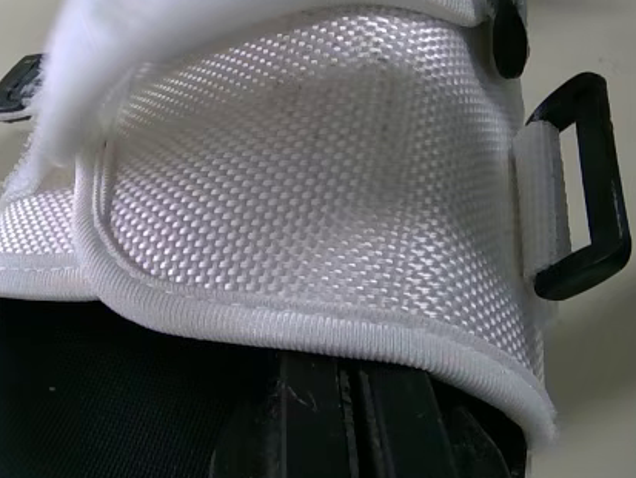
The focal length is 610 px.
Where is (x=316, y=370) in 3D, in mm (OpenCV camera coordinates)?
(0, 15, 70)

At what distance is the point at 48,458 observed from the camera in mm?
97

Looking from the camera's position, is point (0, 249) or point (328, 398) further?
point (0, 249)

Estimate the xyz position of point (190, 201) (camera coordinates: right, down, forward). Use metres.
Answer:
(-0.019, -0.005, 0.089)

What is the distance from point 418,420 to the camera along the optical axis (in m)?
0.065

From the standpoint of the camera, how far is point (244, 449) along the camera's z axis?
6.2 centimetres

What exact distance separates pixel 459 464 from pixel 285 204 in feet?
0.134

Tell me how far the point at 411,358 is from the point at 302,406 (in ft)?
0.050

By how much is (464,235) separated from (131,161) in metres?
0.052

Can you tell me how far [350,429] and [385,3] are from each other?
73 millimetres

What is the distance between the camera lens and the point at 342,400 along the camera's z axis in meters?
0.067

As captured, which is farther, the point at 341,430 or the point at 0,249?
the point at 0,249

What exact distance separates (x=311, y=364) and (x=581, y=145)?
0.069 meters

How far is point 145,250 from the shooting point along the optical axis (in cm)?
8.6

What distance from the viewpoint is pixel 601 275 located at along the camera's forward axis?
0.326ft

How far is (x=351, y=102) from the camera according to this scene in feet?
0.312

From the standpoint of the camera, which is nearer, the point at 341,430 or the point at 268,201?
the point at 341,430

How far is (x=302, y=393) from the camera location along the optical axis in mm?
66

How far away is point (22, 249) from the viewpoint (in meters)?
0.104

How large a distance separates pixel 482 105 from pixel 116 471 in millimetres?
87

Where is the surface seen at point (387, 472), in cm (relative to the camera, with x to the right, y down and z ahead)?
(0.7, 2.3, 6.0)
